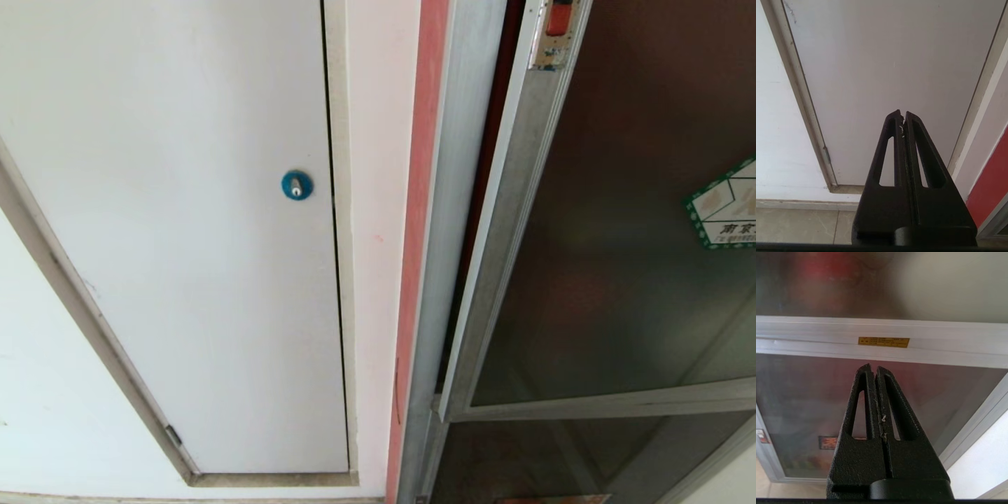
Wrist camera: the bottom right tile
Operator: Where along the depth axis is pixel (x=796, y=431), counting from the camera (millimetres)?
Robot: 589 mm.
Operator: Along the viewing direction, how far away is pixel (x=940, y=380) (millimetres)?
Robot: 461 mm.
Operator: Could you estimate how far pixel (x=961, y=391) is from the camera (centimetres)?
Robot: 48.9 cm.
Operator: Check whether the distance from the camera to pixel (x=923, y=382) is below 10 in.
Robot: No.
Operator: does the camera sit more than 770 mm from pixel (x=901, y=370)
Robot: No.
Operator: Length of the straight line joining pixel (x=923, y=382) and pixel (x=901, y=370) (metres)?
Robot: 0.060 m.
